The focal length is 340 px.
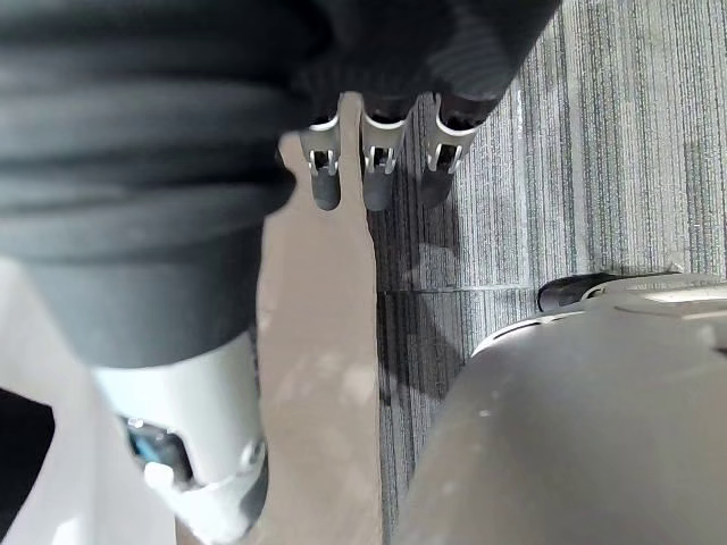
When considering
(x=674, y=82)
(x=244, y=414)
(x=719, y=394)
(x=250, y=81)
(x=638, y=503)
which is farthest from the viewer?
(x=674, y=82)

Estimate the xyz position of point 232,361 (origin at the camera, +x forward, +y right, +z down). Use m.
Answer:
(0.063, -0.022, 0.014)

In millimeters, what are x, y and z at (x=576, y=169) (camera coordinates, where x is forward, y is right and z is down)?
(549, 356, -186)

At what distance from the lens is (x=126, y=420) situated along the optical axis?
0.061 metres

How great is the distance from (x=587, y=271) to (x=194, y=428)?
0.627 metres

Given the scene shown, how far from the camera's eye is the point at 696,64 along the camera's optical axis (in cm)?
49.2

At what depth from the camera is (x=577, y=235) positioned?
0.548 metres

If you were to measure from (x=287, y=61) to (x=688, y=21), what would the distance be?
773 mm

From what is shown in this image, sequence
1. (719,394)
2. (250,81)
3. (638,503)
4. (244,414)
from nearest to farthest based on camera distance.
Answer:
1. (250,81)
2. (244,414)
3. (638,503)
4. (719,394)

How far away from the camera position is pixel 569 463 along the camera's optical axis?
0.114 meters

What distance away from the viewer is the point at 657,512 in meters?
0.089

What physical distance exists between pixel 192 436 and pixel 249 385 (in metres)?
0.013

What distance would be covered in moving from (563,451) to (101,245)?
144 millimetres

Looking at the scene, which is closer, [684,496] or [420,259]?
[684,496]

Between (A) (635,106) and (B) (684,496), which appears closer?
(B) (684,496)

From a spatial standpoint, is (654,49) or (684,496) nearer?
(684,496)

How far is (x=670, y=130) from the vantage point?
50.8cm

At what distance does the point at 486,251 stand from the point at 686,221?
0.926 ft

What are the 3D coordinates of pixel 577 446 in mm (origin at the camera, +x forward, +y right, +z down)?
(120, 78, 57)

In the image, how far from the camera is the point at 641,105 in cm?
52.0

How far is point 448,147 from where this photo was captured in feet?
0.418

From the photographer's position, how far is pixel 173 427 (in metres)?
0.061

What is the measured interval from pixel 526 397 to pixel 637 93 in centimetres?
61.8
